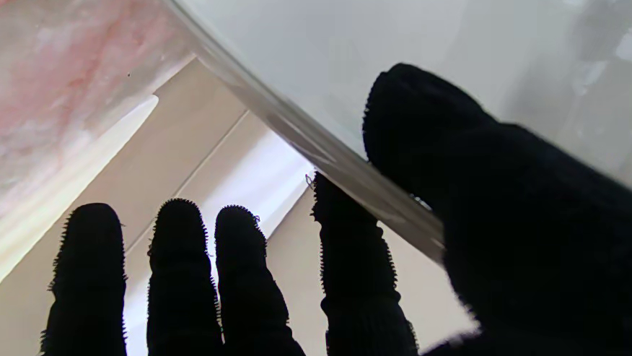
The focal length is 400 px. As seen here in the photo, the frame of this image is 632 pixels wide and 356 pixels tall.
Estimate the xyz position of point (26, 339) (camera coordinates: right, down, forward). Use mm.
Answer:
(-200, 112, 245)

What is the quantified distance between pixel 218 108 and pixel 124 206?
111mm

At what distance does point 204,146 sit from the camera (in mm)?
316

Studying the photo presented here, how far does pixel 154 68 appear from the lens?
0.306 m

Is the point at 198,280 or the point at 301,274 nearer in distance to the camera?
the point at 198,280

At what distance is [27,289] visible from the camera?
0.262m

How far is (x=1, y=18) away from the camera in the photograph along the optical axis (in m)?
0.173

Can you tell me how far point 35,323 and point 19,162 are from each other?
11.4cm

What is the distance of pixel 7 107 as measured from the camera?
0.697ft

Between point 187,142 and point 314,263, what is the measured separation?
0.141 meters

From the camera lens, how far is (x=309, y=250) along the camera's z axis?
0.986 ft

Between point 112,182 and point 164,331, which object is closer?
point 164,331

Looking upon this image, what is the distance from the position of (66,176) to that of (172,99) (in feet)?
0.355

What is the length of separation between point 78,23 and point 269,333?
214 millimetres

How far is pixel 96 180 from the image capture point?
30.1cm

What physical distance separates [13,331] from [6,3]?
0.216 meters

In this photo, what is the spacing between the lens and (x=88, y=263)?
0.299ft

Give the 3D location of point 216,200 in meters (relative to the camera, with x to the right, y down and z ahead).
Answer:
(-0.078, 0.018, 0.302)

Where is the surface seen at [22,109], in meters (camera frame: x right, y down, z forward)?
(-0.183, -0.043, 0.223)

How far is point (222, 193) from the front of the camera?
30.5cm

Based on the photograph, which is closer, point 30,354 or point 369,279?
point 369,279
